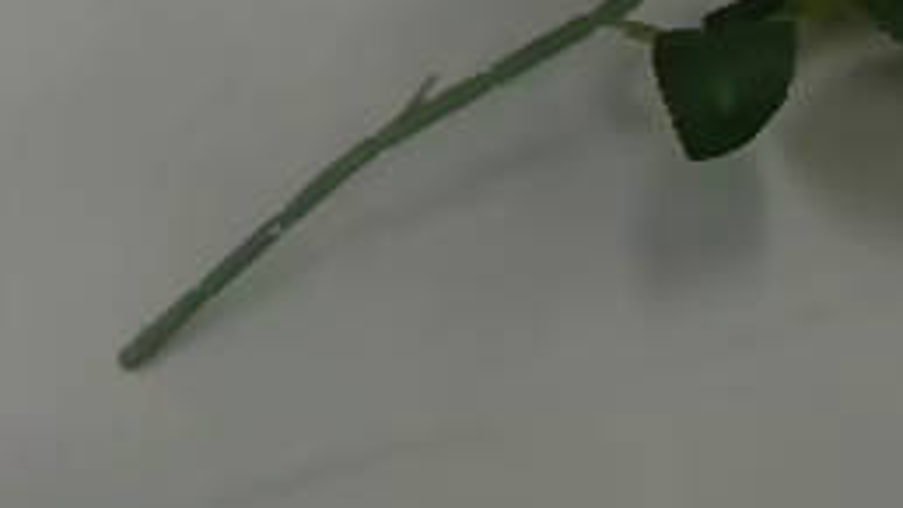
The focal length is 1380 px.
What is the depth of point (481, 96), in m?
0.369
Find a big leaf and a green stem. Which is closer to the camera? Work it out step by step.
Big leaf: at (715, 89), depth: about 29.7 cm
Green stem: at (421, 113), depth: about 37.4 cm
Depths: 29.7 < 37.4
Closer: big leaf
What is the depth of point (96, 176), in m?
0.414
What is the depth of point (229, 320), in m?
0.376
